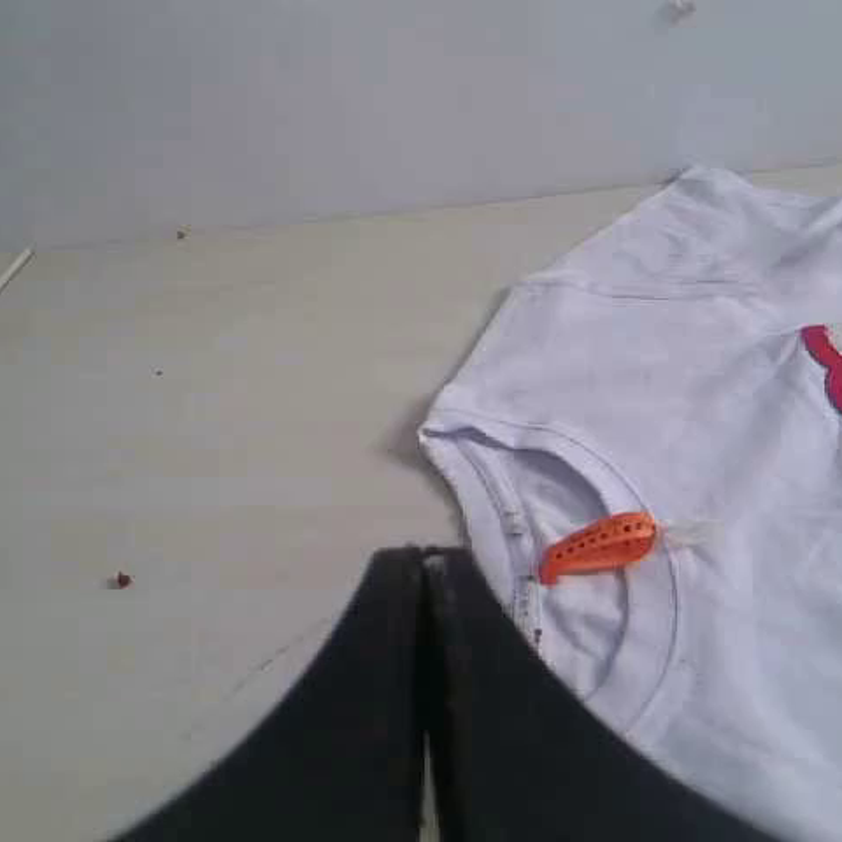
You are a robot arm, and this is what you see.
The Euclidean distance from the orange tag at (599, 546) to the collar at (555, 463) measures sixty-eight millimetres.
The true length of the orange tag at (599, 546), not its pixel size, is fifty-two millimetres.
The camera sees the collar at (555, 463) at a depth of four hundred seven millimetres.
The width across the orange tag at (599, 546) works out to nineteen millimetres.
